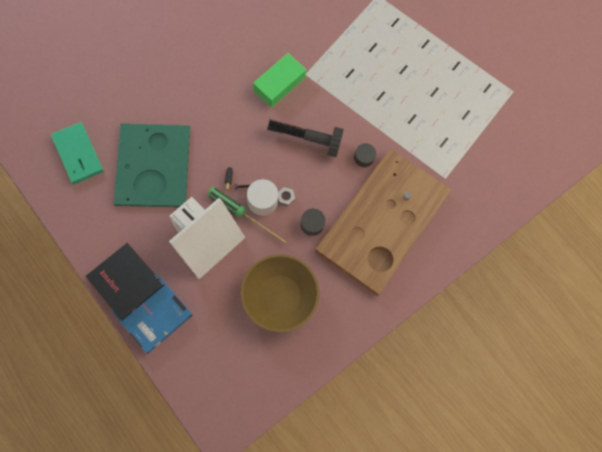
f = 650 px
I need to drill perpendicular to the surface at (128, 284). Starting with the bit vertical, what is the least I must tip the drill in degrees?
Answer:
about 13 degrees
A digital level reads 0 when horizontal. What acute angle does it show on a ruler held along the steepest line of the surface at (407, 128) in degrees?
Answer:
about 0 degrees
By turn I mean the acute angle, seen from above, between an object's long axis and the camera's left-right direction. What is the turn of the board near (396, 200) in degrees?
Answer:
about 54 degrees
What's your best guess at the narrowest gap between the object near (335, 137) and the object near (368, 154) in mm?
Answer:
about 27 mm
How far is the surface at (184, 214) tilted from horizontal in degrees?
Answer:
about 0 degrees
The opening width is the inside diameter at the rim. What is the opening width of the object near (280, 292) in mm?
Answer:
about 110 mm
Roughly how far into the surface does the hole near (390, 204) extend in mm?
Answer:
about 6 mm
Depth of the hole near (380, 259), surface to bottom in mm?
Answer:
about 15 mm
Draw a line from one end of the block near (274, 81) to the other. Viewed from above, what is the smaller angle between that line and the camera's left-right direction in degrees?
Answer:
about 46 degrees
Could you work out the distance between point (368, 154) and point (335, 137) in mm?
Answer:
about 65 mm
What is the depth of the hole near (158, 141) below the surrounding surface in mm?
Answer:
about 6 mm
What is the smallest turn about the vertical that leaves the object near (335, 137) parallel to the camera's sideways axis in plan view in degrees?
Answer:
about 15 degrees
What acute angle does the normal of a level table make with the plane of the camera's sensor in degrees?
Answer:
about 73 degrees
